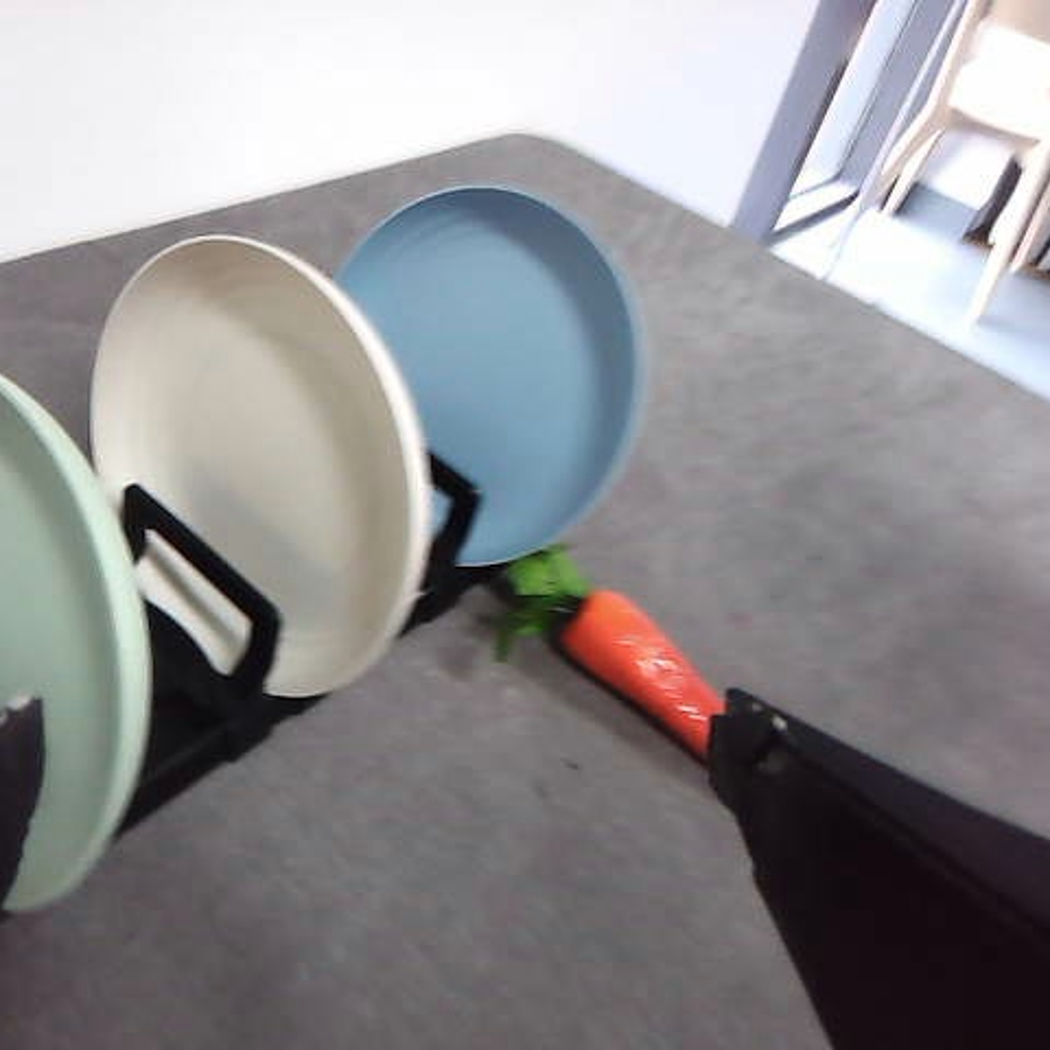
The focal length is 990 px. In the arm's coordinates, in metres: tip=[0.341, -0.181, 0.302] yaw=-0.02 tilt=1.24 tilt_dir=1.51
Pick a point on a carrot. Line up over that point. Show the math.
Carrot: pixel (609, 635)
Where the gripper would land: below the picture
Error right in the picture ≈ 0.148 m
Error up in the picture ≈ 0.270 m
Picture right, in the arm's axes = (cos(yaw), sin(yaw)) = (cos(-0.02), sin(-0.02)) = (1.000, -0.020)
Picture up, in the arm's axes = (-sin(yaw), cos(yaw)) = (0.020, 1.000)
Move = error right × picture right + error up × picture up = 0.148 × (1.000, -0.020) + 0.270 × (0.020, 1.000) = (0.153, 0.267) m
Goal = tip + move = (0.341, -0.181) + (0.153, 0.267) = (0.494, 0.086) m
Length of the move = √(0.153² + 0.267²) = 0.308 m
Lined up already (within 0.02 m)? 0.308 ≥ 0.02, so no
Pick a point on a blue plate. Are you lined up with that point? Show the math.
Blue plate: pixel (506, 318)
Where the gripper would land: below the picture
Error right in the picture ≈ 0.085 m
Error up in the picture ≈ 0.401 m
Picture right, in the arm's axes = (cos(yaw), sin(yaw)) = (cos(-0.02), sin(-0.02)) = (1.000, -0.020)
Picture up, in the arm's axes = (-sin(yaw), cos(yaw)) = (0.020, 1.000)
Move = error right × picture right + error up × picture up = 0.085 × (1.000, -0.020) + 0.401 × (0.020, 1.000) = (0.093, 0.399) m
Goal = tip + move = (0.341, -0.181) + (0.093, 0.399) = (0.434, 0.218) m
Length of the move = √(0.093² + 0.399²) = 0.410 m
Lined up (within 0.02 m)? 0.410 ≥ 0.02, so no
